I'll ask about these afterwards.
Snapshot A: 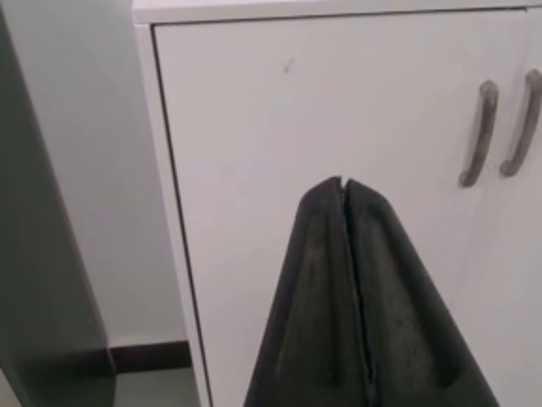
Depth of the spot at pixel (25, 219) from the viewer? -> I'd say 0.693 metres.
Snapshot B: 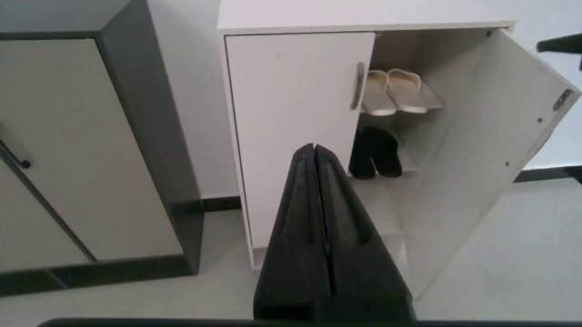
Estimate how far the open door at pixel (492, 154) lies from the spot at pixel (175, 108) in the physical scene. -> Best guess: 0.790 metres.
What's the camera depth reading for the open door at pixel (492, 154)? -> Depth: 0.584 metres.
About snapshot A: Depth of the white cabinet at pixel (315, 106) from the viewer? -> It's 0.441 metres away.
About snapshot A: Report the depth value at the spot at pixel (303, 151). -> It's about 0.465 metres away.
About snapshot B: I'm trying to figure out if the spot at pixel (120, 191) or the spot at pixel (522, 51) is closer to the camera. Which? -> The closer one is the spot at pixel (522, 51).
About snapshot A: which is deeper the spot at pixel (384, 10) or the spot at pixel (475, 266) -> The spot at pixel (475, 266) is the more distant one.
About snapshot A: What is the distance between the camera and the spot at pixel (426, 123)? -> Approximately 0.460 metres.
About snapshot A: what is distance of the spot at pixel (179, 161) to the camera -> Approximately 0.458 metres.
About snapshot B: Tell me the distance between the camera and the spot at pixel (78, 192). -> Looks like 0.675 metres.
